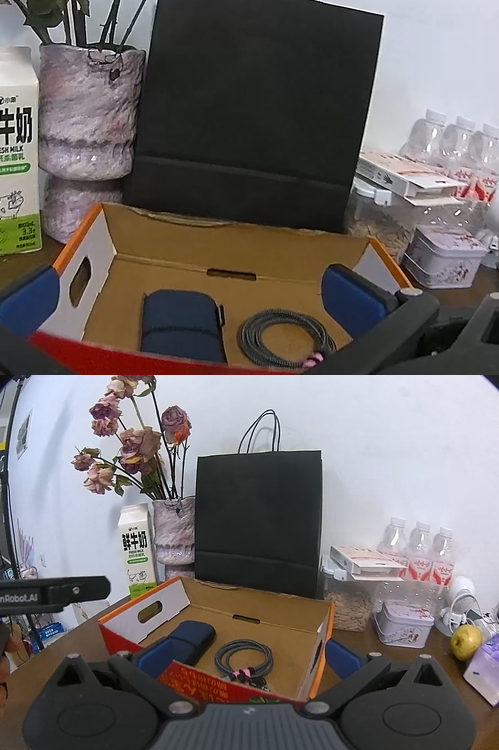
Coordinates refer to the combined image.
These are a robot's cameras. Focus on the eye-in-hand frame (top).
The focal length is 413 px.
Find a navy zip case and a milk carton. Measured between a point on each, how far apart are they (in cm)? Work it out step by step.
Navy zip case: pixel (182, 323), depth ≈ 33.8 cm
Milk carton: pixel (7, 157), depth ≈ 41.0 cm
Difference in the image plane ≈ 23.9 cm
Depth difference = 41.0 - 33.8 = 7.2 cm
Straight-line distance = sqrt(difference in the image plane^2 + depth difference^2) = sqrt(23.9^2 + 7.2^2) = 25.0 cm
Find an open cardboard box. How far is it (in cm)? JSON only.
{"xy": [238, 247], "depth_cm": 46.7}
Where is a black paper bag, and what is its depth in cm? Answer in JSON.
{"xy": [254, 113], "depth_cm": 44.5}
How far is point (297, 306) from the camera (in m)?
0.430
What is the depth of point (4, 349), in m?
0.069
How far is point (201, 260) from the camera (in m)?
0.474
